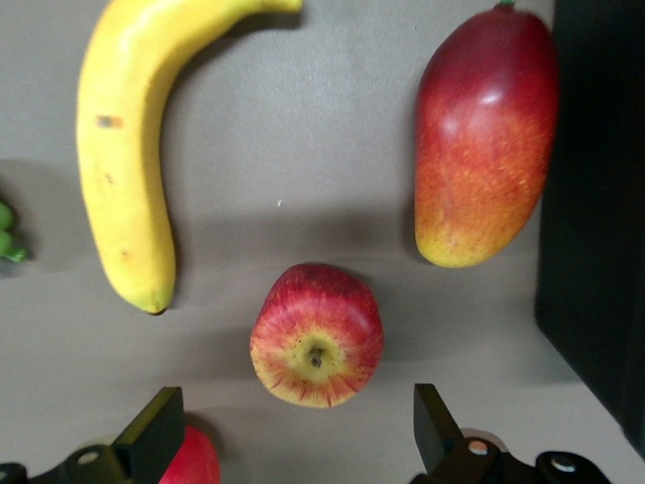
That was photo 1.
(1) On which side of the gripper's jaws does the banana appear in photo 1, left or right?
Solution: left
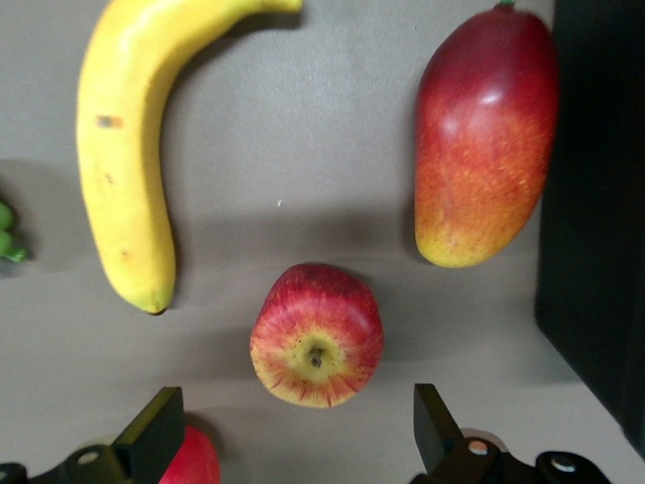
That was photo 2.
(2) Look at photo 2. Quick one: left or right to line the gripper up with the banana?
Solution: left
